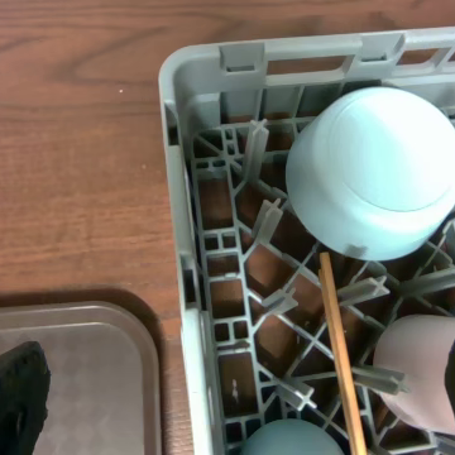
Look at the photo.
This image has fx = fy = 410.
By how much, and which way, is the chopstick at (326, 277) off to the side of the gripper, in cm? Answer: right 6 cm
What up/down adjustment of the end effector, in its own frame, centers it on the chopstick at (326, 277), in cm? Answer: down 8 cm
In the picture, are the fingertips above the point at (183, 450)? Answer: yes
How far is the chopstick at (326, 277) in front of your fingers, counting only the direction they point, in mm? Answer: 181 mm
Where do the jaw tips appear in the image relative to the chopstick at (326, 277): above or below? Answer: below
